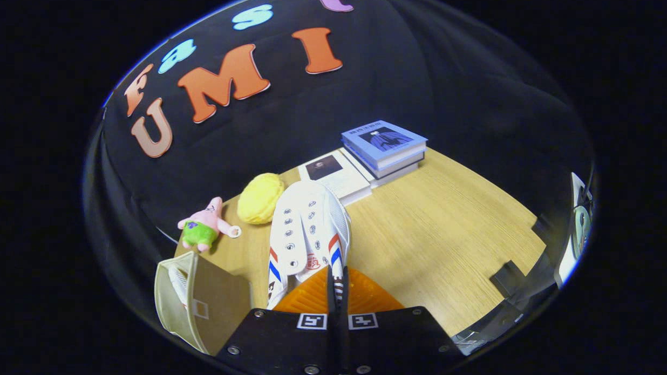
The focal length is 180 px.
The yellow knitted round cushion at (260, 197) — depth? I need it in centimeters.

The yellow knitted round cushion at (260, 197) lies at roughly 41.9 cm from the camera.

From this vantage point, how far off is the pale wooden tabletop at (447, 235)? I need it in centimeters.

The picture puts the pale wooden tabletop at (447, 235) at a depth of 28.1 cm.

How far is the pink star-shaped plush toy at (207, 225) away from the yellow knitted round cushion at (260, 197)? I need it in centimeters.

The pink star-shaped plush toy at (207, 225) and the yellow knitted round cushion at (260, 197) are 22.9 cm apart.

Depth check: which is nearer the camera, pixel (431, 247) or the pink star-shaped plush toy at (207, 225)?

For pixel (431, 247) versus the pink star-shaped plush toy at (207, 225), closer to the camera is pixel (431, 247).

